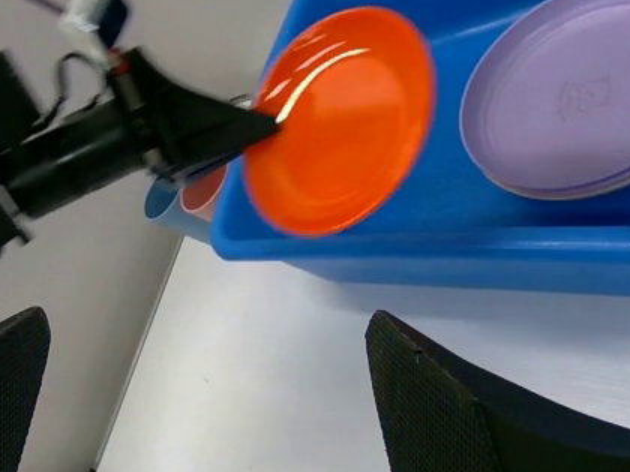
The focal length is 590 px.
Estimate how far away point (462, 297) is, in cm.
52.5
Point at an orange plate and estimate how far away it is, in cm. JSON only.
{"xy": [351, 90], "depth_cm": 38.2}
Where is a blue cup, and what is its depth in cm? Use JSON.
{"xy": [161, 207], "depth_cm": 78.7}
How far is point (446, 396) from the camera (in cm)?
9.3
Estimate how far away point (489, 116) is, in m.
0.538
